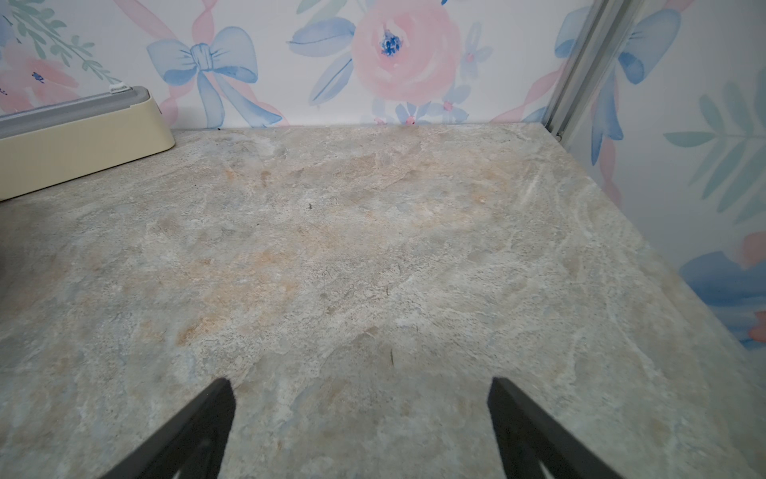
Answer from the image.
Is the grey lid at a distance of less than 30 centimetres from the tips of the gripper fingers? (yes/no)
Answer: no
